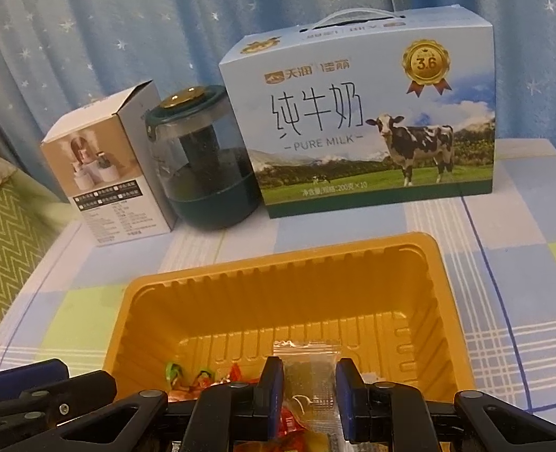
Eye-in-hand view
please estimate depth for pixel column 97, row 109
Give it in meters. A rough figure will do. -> 0.46
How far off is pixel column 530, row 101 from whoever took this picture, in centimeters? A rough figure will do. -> 50
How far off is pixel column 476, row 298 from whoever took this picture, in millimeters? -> 319
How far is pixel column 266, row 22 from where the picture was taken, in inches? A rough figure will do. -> 26
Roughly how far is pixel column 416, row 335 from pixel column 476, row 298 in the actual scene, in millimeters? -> 79
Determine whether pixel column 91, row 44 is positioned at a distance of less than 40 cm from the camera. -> No
